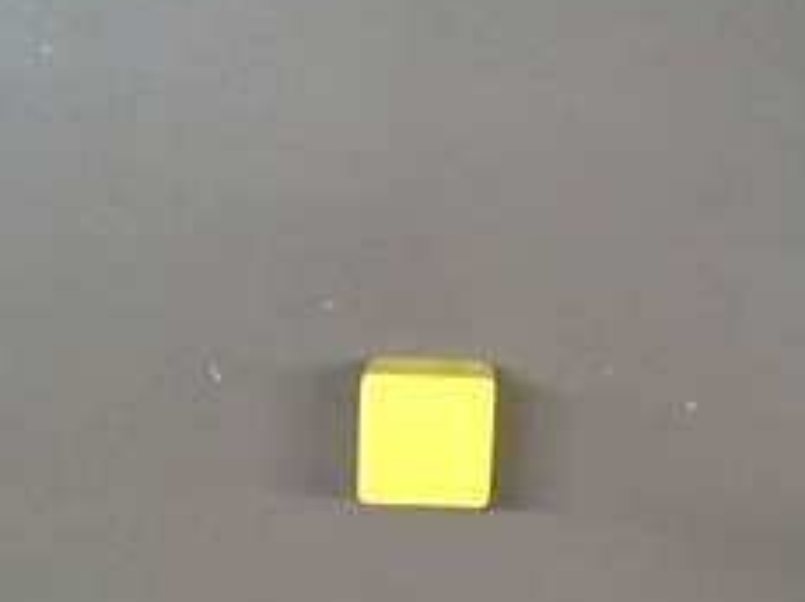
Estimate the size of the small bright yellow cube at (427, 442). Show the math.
Real size ≈ 5.5 cm
Edges: (427, 358), (427, 505)
Size in pixels = 505 - 358 = 147 px
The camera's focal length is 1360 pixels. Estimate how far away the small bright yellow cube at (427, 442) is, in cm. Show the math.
Depth = focal length · real size / size in pixels = 1360 · 5.5 / 147 = 50.9 cm
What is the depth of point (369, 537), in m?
0.562
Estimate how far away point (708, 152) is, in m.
0.530
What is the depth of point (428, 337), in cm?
54.7
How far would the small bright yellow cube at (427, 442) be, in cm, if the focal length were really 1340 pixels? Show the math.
Depth = focal length · real size / size in pixels = 1340 · 5.5 / 147 = 50.1 cm
